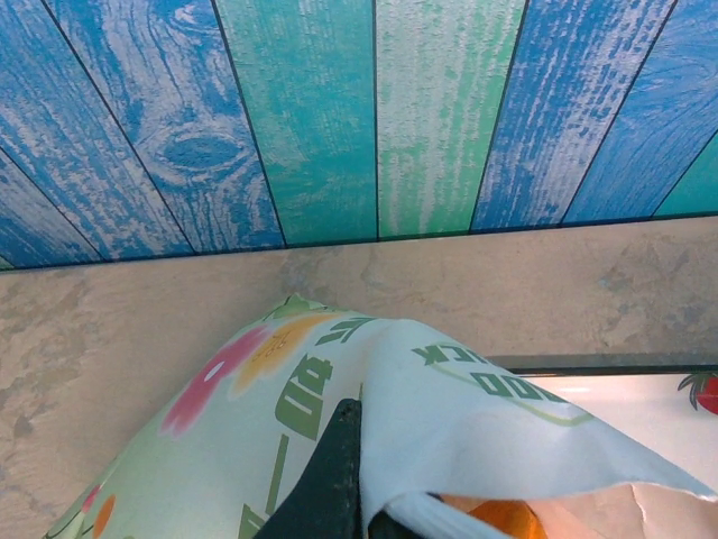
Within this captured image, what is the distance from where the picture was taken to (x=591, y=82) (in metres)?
0.32

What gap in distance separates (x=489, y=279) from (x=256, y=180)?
22.7 centimetres

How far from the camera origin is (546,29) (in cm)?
28.1

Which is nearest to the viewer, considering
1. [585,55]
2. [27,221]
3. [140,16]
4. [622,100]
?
[140,16]

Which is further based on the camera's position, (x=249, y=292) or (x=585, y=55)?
(x=249, y=292)

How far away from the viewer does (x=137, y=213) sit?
1.310 feet

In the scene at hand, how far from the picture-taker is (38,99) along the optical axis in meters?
0.30

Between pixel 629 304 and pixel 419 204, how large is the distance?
20.7 centimetres

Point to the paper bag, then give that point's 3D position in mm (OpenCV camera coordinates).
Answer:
(427, 404), at (14, 27, 88)

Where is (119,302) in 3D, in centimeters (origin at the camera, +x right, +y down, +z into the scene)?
(-22.6, 3.0, 40.7)

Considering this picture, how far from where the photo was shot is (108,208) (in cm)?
39.1

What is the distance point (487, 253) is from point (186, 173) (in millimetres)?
278

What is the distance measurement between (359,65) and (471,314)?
22.2 cm

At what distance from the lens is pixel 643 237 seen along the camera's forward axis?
1.373 feet

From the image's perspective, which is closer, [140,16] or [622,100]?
[140,16]

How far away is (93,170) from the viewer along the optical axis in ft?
1.16

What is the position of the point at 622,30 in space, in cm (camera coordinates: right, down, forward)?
(17.2, -15.7, 28.5)

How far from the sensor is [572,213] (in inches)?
17.23
